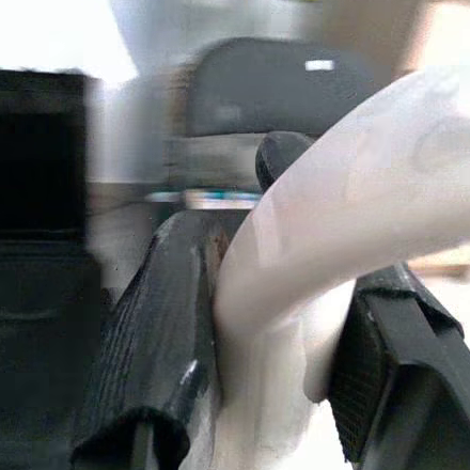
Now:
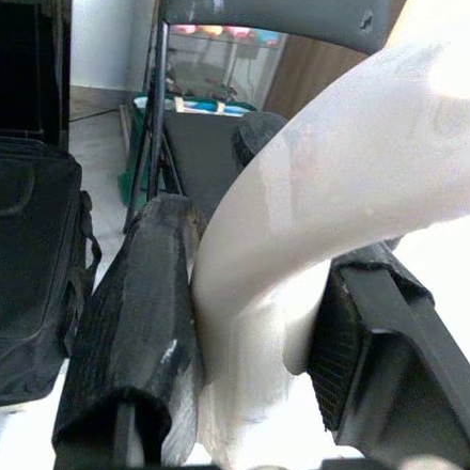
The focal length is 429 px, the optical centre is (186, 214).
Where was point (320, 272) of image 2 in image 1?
on the gripper
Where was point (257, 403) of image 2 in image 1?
moved
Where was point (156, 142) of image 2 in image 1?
hidden
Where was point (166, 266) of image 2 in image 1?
on the gripper
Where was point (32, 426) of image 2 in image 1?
out of view
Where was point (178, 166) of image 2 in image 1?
hidden
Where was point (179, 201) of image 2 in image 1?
on the gripper
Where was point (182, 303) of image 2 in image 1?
on the gripper
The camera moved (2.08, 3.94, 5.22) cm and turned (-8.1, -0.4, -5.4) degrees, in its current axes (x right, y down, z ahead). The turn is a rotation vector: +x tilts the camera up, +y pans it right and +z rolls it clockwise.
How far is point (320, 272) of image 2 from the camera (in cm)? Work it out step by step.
Match in image 1: it moves with the camera, so can't triangulate
Depth: about 6.1 cm
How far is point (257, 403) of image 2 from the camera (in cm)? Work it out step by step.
Match in image 1: it moved, so can't triangulate
Depth: about 7.2 cm
